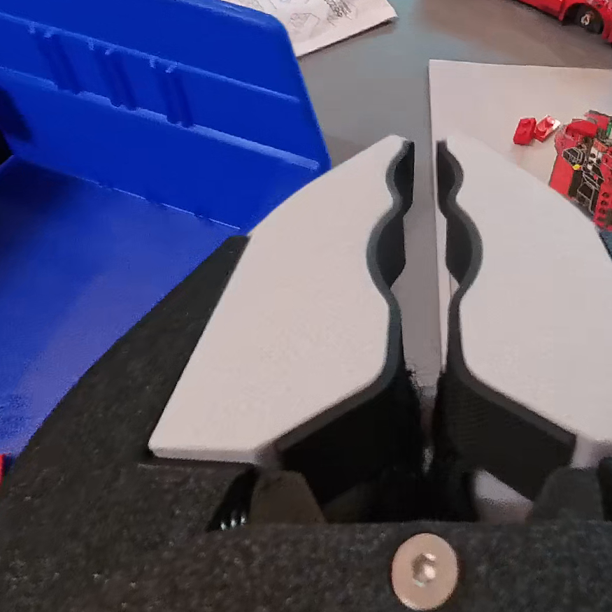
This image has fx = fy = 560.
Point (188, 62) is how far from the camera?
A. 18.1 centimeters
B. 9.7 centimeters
A.
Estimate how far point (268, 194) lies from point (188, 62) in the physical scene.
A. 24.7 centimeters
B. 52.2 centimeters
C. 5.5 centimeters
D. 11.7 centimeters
C.
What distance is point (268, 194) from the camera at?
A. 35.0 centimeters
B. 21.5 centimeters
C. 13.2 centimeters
B.
